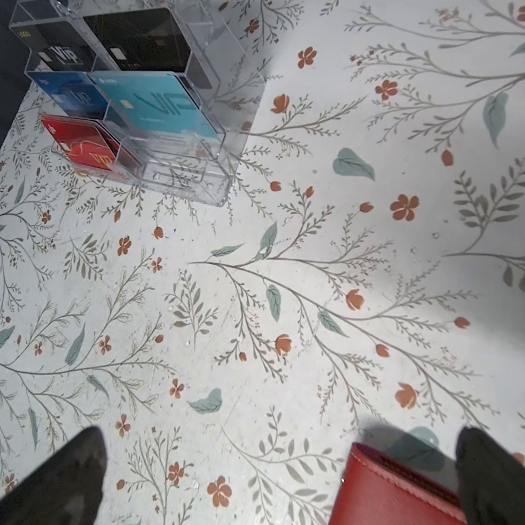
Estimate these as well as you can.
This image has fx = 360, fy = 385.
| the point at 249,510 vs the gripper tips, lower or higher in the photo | lower |
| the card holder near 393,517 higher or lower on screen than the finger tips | lower |
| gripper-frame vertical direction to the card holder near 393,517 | down |
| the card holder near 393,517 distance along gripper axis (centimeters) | 3 |
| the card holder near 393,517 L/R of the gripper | right |
